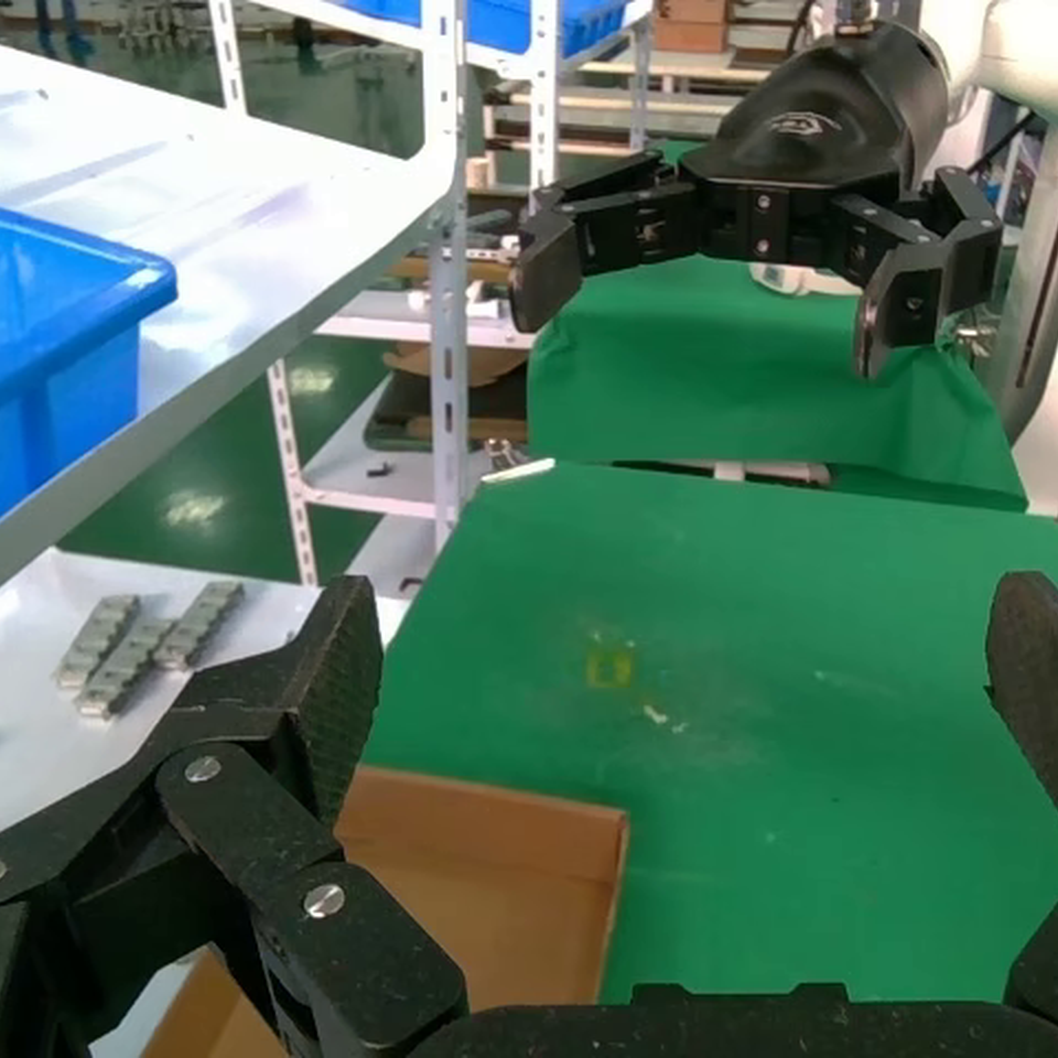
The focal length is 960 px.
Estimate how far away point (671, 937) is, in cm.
51.0
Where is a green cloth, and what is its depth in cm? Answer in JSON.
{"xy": [693, 364], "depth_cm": 136.4}
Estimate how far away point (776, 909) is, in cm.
52.7
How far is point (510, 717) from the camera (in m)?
0.64
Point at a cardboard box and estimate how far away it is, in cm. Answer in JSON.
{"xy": [499, 860], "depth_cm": 53.8}
